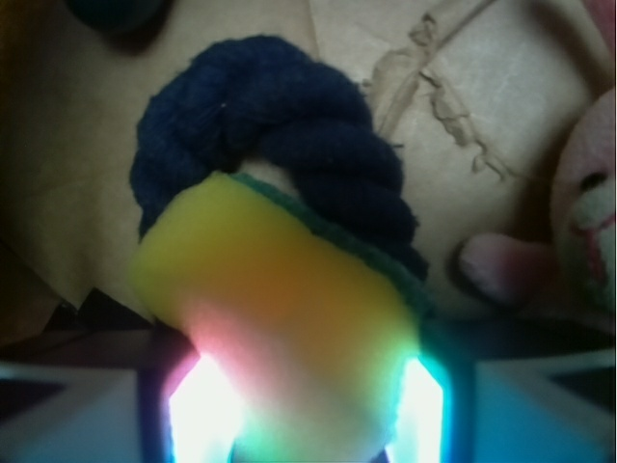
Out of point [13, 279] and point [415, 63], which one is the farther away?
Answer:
Point [13, 279].
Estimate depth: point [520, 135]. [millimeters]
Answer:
61 millimetres.
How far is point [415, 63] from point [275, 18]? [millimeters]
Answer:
31 millimetres.
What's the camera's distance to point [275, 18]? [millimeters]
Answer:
66 millimetres.
